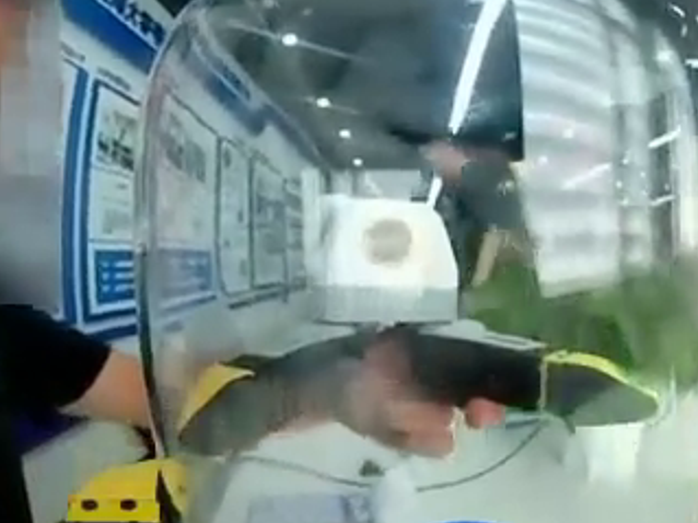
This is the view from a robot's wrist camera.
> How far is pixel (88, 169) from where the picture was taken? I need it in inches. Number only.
74
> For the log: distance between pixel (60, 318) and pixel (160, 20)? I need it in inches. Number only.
70
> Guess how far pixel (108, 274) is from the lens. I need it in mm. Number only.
2044
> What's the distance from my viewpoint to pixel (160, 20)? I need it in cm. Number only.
236
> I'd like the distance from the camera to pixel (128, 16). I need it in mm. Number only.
2016
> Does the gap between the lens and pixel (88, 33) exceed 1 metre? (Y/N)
Y
